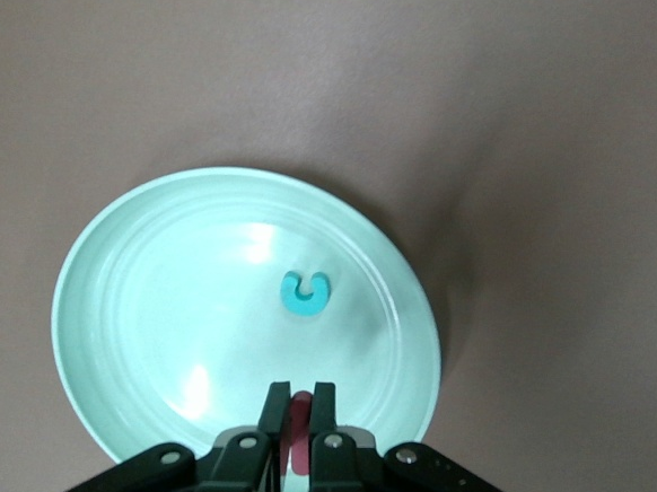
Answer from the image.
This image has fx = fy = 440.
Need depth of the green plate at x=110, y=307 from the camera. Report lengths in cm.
23.4
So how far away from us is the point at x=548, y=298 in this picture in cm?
21.7
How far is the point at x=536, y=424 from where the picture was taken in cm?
23.4
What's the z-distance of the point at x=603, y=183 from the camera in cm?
20.2
